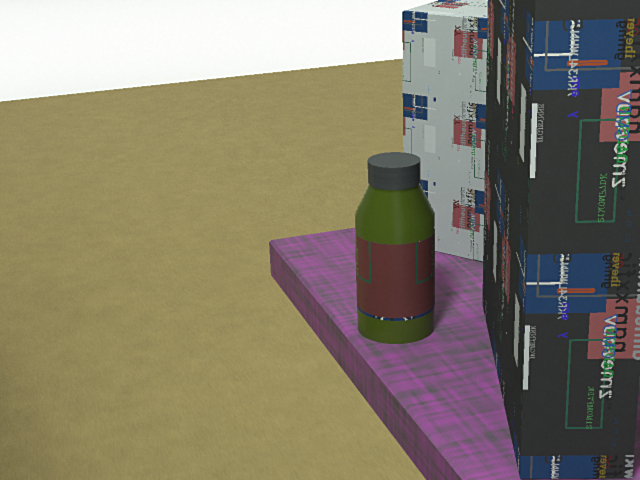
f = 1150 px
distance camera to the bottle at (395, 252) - 65.0 centimeters
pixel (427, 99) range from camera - 76.6 centimeters
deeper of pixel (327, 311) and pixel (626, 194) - Pixel (327, 311)
